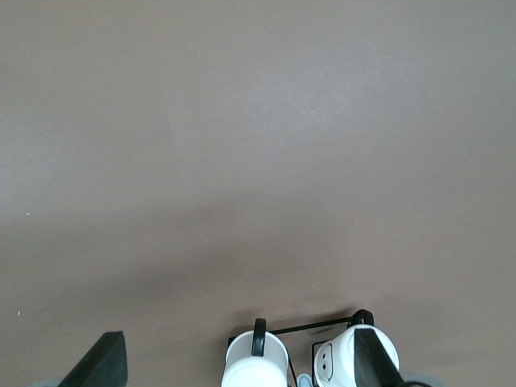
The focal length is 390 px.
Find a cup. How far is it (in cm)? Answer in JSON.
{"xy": [254, 381], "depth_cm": 50.4}
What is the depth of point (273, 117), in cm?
59.6
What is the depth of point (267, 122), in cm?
59.7
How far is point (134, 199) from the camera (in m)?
0.613
